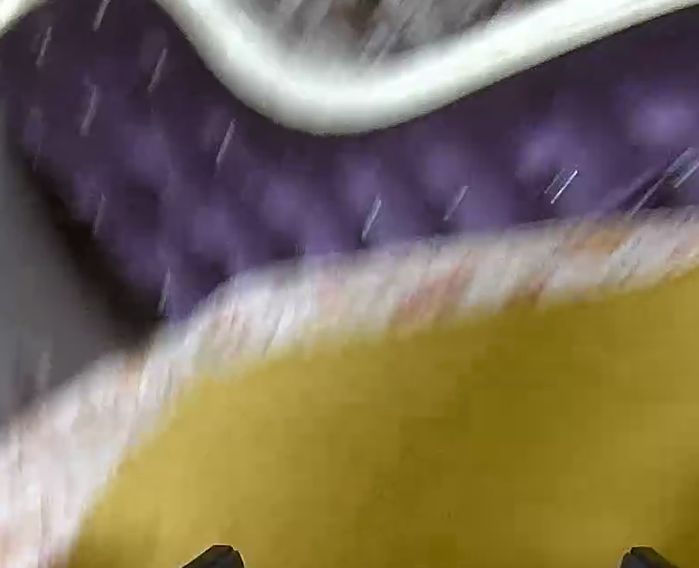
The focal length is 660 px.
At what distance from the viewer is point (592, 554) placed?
0.19m

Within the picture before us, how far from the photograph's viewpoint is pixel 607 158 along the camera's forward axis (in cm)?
43.1

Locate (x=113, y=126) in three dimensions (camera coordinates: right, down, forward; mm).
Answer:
(-274, -189, 739)

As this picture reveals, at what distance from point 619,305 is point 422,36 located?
1.171ft

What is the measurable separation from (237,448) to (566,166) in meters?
0.29

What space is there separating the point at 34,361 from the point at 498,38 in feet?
1.73

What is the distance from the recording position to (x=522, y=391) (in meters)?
0.30

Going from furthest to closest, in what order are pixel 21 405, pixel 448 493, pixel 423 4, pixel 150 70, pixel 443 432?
pixel 150 70 → pixel 21 405 → pixel 423 4 → pixel 443 432 → pixel 448 493

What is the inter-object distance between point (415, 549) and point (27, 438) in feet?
1.59

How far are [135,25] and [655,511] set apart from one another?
0.73 m

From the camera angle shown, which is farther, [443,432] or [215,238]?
[215,238]

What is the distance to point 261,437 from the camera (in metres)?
0.36

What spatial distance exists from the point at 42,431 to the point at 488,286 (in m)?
0.43

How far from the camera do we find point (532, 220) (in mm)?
492

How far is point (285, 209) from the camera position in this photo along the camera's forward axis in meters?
0.67

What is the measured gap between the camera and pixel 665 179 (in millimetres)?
406

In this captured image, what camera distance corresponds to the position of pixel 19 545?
0.38m

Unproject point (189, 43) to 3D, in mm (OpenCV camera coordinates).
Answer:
(-179, -268, 700)

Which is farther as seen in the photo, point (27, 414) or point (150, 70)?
point (150, 70)

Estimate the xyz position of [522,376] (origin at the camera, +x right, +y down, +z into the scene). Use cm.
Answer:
(8.3, 4.3, 31.4)

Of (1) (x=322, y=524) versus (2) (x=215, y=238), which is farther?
(2) (x=215, y=238)

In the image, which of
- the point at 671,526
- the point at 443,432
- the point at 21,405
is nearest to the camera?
the point at 671,526

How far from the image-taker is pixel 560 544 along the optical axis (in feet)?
0.67
